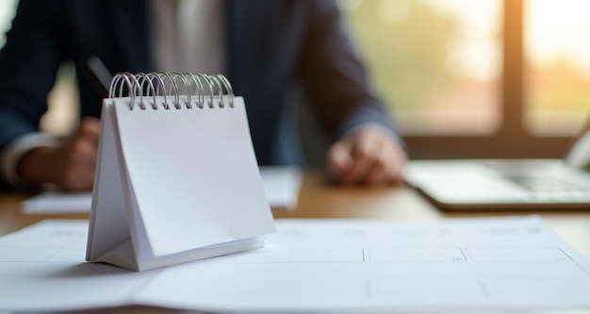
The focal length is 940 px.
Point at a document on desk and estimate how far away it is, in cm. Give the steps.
Position in the image: (81, 202)
Endpoints: (21, 206), (300, 183)
Size in the image = √((300 − 21)² + (206 − 183)²) = 280 px
Actual size ≈ 33.1 cm
Depth = focal length × actual size ÷ size in the image = 940 × 33.1 ÷ 280 = 111.1 cm
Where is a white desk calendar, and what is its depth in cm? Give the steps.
Position in the image: (174, 173)
Endpoints: (171, 263), (180, 74)
Size in the image = √((180 − 171)² + (263 − 74)²) = 189 px
Actual size ≈ 15.4 cm
Depth = focal length × actual size ÷ size in the image = 940 × 15.4 ÷ 189 = 76.6 cm
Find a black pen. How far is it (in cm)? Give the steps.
Position in the image: (97, 74)
Endpoints: (87, 56), (107, 96)
Size in the image = √((107 − 87)² + (96 − 56)²) = 45 px
Actual size ≈ 4.8 cm
Depth = focal length × actual size ÷ size in the image = 940 × 4.8 ÷ 45 = 100.3 cm
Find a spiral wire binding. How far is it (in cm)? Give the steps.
Position in the image: (172, 90)
Endpoints: (108, 88), (233, 91)
Size in the image = √((233 − 108)² + (91 − 88)²) = 125 px
Actual size ≈ 10.4 cm
Depth = focal length × actual size ÷ size in the image = 940 × 10.4 ÷ 125 = 78.2 cm
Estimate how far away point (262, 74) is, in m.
1.538
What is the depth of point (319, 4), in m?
1.580
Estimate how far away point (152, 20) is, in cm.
145.9
